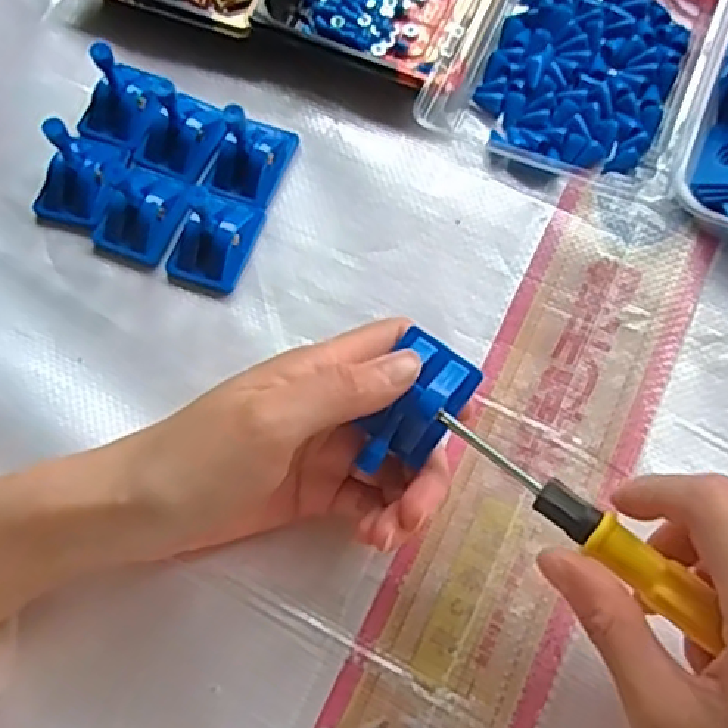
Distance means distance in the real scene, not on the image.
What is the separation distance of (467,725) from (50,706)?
156mm

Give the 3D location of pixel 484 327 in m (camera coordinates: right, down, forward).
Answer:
(0.054, -0.016, 0.367)

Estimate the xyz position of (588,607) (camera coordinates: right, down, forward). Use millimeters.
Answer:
(71, 76, 263)

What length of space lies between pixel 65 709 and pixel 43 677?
1.5 centimetres

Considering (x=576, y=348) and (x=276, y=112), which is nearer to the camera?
(x=576, y=348)

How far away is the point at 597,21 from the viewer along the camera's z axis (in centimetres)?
41.6

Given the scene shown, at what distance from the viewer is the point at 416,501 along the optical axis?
0.297 meters

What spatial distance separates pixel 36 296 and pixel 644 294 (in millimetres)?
278

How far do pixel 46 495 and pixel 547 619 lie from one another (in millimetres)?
190

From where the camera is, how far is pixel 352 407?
28.8 centimetres

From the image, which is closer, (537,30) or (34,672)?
(34,672)

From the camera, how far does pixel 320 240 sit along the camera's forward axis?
38.8 centimetres

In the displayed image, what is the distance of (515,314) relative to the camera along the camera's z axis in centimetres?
36.9

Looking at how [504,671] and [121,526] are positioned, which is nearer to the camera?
[121,526]

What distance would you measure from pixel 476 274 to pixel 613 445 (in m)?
0.097

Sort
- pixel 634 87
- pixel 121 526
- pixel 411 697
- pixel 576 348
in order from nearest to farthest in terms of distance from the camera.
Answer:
pixel 121 526
pixel 411 697
pixel 576 348
pixel 634 87

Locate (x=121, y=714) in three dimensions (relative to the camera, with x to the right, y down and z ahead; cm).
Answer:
(-9.1, 13.1, 32.1)

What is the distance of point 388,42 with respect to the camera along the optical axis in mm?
421

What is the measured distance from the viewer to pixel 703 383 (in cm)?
35.5

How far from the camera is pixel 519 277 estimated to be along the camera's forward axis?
37.5 centimetres

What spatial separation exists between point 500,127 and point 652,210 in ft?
0.273

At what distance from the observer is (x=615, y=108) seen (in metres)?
0.397

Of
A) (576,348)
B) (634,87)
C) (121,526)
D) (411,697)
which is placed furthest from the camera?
(634,87)
